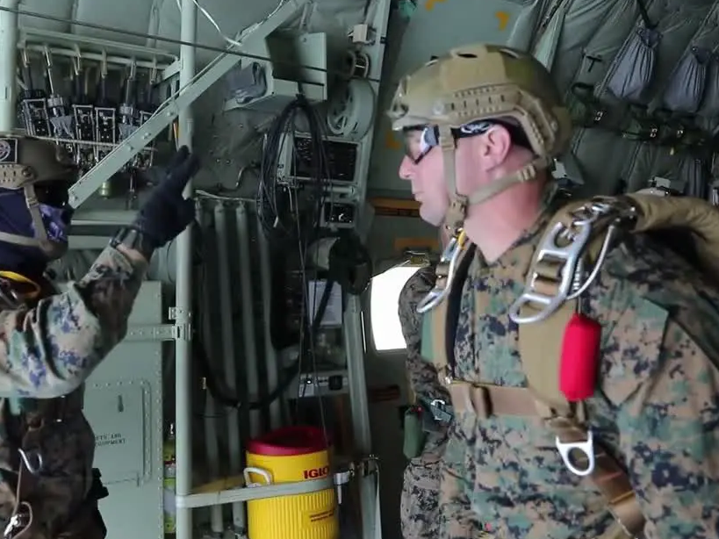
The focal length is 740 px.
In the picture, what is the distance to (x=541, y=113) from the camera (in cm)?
160

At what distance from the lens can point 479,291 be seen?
1.68 meters

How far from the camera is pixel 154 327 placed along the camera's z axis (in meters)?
3.52

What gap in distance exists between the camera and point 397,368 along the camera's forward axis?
190 inches

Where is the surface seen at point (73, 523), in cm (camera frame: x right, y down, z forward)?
(-90, 80, 238)

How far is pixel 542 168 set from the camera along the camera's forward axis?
1644 millimetres

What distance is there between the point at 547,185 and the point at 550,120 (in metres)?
0.15

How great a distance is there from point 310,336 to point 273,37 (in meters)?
1.67

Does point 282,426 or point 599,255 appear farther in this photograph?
point 282,426

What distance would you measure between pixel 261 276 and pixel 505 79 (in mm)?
2865

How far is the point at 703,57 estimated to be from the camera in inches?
223

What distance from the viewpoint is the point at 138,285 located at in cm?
219

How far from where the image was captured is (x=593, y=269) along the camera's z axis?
1.38 m

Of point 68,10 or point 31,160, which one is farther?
point 68,10

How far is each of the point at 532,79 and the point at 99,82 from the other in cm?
279

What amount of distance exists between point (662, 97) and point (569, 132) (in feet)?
15.4

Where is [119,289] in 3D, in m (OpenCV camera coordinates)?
(-0.67, 0.05, 2.11)

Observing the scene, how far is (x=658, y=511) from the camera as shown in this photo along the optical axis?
1.29 metres

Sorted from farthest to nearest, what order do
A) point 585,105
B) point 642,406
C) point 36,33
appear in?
1. point 585,105
2. point 36,33
3. point 642,406

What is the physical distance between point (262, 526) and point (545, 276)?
111 inches

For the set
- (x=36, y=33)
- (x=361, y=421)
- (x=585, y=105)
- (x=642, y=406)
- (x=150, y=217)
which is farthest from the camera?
(x=585, y=105)

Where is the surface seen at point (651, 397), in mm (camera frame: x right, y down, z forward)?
(514, 224, 1297)

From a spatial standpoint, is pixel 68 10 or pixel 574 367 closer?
pixel 574 367
